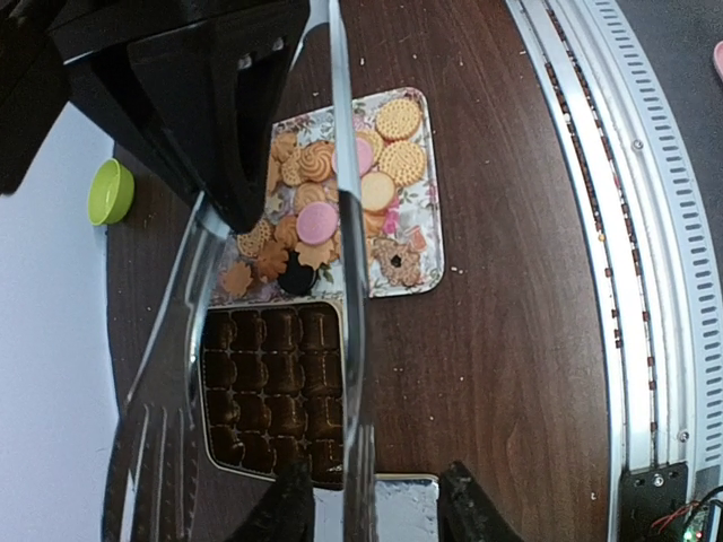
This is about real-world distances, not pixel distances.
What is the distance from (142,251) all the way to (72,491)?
0.424m

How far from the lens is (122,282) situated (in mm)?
537

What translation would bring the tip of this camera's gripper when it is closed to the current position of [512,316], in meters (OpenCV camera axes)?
(0.125, -0.023, 0.231)

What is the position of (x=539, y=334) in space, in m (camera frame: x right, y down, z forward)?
(0.149, 0.046, 0.314)

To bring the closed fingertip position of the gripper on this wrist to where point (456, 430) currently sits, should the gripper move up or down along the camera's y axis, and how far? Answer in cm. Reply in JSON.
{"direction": "down", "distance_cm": 8.6}

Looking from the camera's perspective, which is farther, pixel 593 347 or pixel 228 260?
pixel 228 260

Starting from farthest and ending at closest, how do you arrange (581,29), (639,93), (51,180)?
(51,180) > (581,29) > (639,93)

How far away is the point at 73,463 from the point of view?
445 millimetres

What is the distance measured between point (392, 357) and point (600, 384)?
199 millimetres

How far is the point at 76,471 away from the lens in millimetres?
445

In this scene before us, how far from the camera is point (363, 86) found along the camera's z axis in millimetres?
396

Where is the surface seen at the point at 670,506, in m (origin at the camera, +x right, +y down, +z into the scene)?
(0.285, 0.213, 0.241)

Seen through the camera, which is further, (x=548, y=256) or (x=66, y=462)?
(x=66, y=462)

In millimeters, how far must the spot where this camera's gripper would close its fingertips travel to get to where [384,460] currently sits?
294

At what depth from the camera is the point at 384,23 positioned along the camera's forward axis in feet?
1.292

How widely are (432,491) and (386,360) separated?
0.141m

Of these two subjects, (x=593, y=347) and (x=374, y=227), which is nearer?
(x=593, y=347)

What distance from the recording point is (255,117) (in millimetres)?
100

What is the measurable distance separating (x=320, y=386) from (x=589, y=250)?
0.933 ft

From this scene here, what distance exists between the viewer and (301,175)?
396mm

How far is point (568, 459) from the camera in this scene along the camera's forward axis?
29.3 cm

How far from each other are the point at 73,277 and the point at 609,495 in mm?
804

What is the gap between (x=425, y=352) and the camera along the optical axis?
1.153ft

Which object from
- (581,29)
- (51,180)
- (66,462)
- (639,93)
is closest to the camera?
(639,93)

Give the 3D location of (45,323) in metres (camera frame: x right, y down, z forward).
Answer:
(-0.525, 0.066, 0.457)

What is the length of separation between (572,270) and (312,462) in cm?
30.5

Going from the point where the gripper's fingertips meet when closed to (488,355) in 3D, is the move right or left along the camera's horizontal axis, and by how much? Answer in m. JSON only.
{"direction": "right", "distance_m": 0.105}
